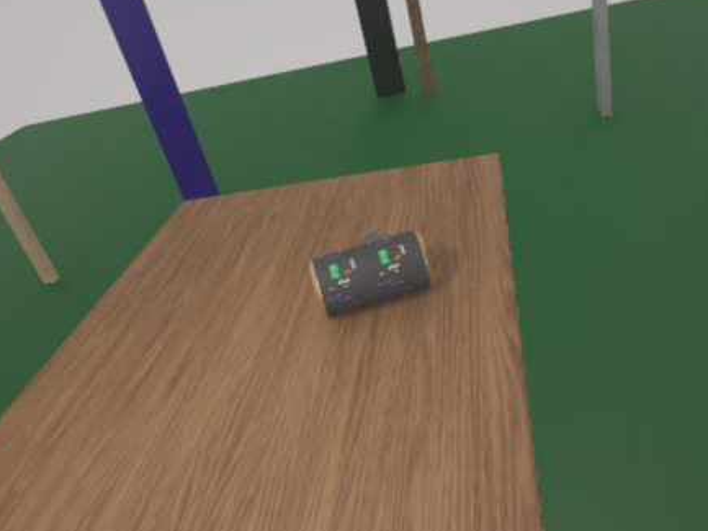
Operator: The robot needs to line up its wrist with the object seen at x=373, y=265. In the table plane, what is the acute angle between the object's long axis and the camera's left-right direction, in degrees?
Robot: 9 deg
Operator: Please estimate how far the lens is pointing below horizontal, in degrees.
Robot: 32 deg
